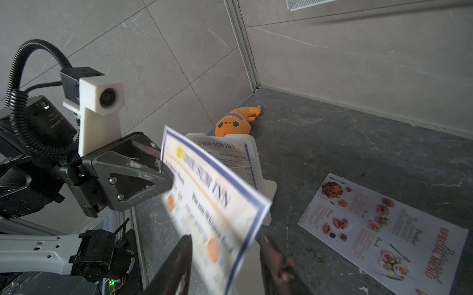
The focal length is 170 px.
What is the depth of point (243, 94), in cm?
82.0
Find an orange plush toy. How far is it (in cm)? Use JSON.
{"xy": [234, 124], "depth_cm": 52.5}
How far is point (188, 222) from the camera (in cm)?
14.3
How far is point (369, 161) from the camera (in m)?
0.372
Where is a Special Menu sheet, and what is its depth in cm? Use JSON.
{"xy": [401, 244], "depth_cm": 27.4}
